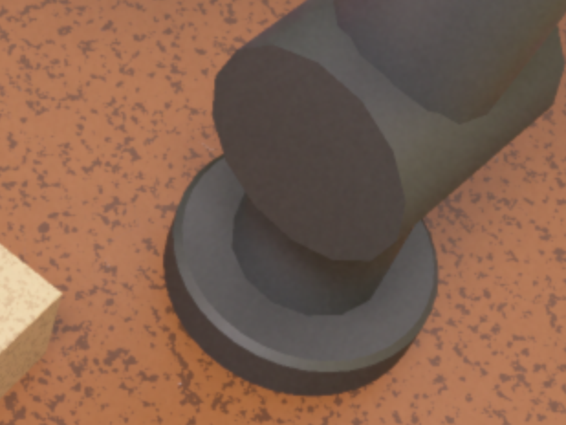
- estimated depth of the surface at (226, 196): 87 centimeters
- farther item, the surface at (532, 66) vs the surface at (26, 127): the surface at (26, 127)
- the surface at (233, 213) z-depth: 86 centimeters
- dist the surface at (345, 55) to the surface at (226, 196): 19 centimeters
- camera depth of the surface at (345, 55): 69 centimeters
